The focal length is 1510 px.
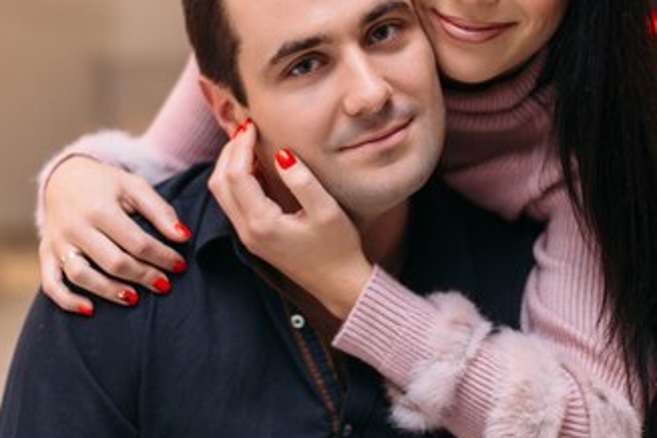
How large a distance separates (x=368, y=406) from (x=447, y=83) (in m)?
0.41

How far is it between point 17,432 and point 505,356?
49cm

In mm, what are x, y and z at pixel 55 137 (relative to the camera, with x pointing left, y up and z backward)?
(1421, 423, -7868)

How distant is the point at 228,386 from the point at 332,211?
21cm

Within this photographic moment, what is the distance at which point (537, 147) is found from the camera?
1728 mm

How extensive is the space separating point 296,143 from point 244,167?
59mm

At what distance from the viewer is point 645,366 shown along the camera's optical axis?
1621 millimetres

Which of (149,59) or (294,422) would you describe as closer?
(294,422)

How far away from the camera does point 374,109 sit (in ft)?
4.89

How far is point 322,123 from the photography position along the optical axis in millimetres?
1511

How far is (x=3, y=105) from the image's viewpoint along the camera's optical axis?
7.49 metres

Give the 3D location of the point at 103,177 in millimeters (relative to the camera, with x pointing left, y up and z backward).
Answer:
(252, 46, -1699)

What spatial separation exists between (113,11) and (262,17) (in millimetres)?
6730

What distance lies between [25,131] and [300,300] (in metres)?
6.18

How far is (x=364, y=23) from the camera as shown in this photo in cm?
153

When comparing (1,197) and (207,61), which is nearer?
(207,61)

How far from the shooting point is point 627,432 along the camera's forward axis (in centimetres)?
157

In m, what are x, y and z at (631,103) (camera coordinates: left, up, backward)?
(-0.33, 0.12, -1.63)

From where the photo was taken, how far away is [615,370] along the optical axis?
1.61 metres

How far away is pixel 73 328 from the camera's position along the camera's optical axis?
152 cm

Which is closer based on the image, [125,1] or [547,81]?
[547,81]
